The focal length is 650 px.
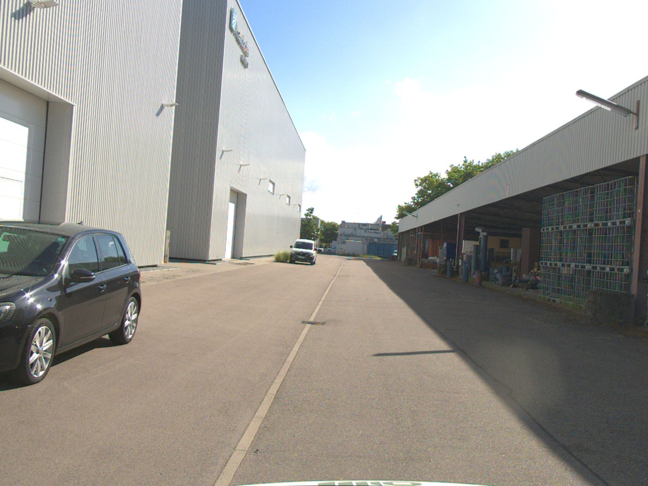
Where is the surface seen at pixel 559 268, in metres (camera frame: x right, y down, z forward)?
(8.04, 0.83, 22.16)

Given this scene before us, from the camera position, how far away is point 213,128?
3511 cm

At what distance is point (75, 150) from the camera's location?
17.5 metres

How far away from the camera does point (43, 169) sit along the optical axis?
1723cm

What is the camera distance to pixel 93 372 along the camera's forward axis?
699cm

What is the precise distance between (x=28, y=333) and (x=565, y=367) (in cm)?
661

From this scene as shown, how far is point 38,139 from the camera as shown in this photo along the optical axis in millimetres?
16856

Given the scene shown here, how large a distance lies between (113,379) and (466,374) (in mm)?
4131

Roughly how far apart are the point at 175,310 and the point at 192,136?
23.3 m

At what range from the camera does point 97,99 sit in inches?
737

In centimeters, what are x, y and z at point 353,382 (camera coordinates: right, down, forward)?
(35, 155, 759)

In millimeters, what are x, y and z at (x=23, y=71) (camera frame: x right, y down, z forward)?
(-6626, -3593, 14505)

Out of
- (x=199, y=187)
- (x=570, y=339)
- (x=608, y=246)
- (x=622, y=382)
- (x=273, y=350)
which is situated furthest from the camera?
(x=199, y=187)

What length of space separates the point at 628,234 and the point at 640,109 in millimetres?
3919

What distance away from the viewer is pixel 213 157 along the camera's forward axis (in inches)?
1381

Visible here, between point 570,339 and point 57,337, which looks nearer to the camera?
point 57,337

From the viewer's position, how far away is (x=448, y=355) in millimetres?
9398

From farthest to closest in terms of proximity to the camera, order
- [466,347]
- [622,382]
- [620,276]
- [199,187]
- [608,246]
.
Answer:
[199,187] > [620,276] > [608,246] > [466,347] > [622,382]

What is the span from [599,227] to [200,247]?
2216 centimetres

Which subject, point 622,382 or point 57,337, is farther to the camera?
point 622,382

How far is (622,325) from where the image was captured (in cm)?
1492

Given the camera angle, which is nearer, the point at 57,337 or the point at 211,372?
the point at 57,337

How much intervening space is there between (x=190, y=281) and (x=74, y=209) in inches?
178
